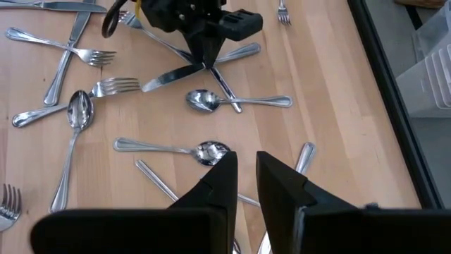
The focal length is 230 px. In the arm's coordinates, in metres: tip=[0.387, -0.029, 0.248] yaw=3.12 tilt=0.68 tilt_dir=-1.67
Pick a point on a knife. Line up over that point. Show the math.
Knife: pixel (169, 76)
Spot straight below the gripper: (221, 189)
Error right in the image ≈ -0.089 m
Error up in the image ≈ 0.180 m
Image right, in the arm's axes = (cos(yaw), sin(yaw)) = (cos(3.12), sin(3.12)) = (-1.000, 0.022)
Image up, in the arm's axes = (-sin(yaw), cos(yaw)) = (-0.022, -1.000)
Move = error right · image right + error up · image up = -0.089 · (-1.000, 0.022) + 0.180 · (-0.022, -1.000) = (0.085, -0.182) m
Target = tip + move = (0.387, -0.029) + (0.085, -0.182) = (0.472, -0.211) m
Length of the move = √(0.085² + (-0.182)²) = 0.201 m
Lined up already (within 0.02 m)? 0.201 ≥ 0.02, so no
